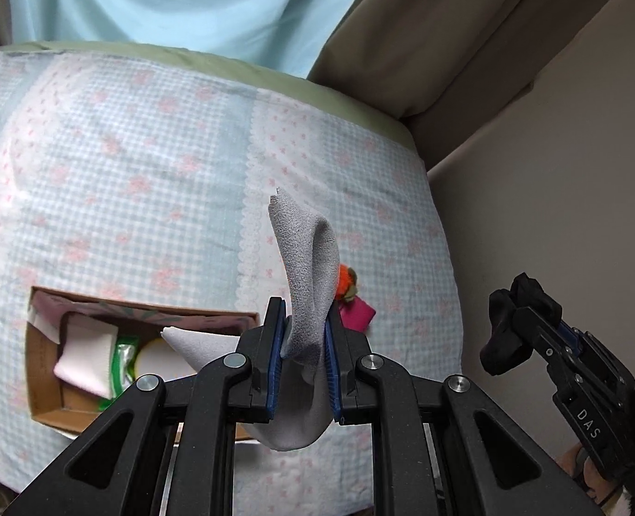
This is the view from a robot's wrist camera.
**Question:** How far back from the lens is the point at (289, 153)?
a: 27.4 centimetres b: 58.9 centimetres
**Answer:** b

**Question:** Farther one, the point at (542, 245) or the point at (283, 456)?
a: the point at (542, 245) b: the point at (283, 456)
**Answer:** a

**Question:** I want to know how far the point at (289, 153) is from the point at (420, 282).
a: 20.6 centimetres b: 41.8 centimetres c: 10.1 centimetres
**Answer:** b

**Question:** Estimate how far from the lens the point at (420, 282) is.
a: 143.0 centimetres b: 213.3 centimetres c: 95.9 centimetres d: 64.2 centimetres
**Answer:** d

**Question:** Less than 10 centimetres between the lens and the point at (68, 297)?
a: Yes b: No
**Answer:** b

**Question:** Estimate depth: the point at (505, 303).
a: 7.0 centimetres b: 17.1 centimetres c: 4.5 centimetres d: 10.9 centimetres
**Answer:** b

